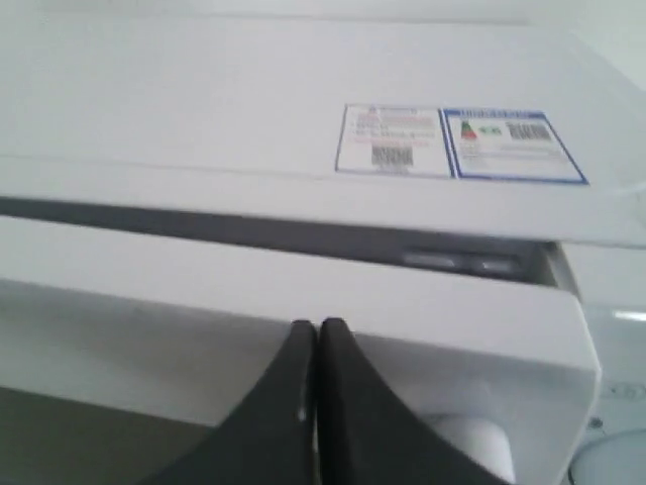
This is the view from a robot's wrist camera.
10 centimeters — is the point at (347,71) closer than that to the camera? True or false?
False.

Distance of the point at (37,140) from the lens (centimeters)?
21.2 centimeters.

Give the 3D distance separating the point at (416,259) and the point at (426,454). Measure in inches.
3.8 inches.

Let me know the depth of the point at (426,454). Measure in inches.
2.6 inches.

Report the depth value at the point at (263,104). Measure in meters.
0.244 meters.

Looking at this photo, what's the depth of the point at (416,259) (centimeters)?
16.0 centimeters.

